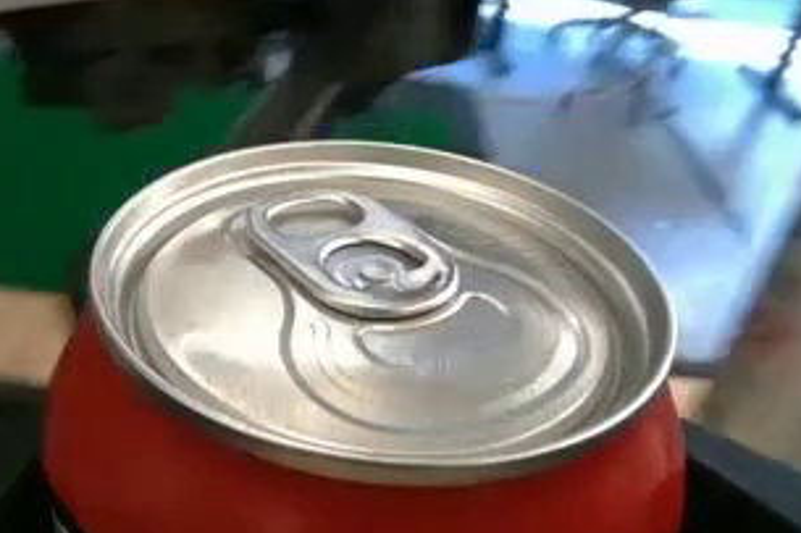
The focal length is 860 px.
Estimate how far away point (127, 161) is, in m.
1.409
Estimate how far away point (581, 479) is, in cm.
6.9
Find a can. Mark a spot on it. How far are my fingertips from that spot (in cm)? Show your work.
Where the fingertips would meet: at (367, 439), depth ≈ 10.9 cm
Can: at (368, 460), depth ≈ 6.3 cm
Ahead = object depth - fingertip depth = 6.3 - 10.9 = -4.6 cm
Right of the fingertips ≈ -0.4 cm
Down from the fingertips ≈ -0.6 cm
Total distance = sqrt(ahead^2 + right^2 + down^2) = sqrt((-4.6)^2 + (-0.4)^2 + (-0.6)^2) = 4.7 cm
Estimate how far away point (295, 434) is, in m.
0.065
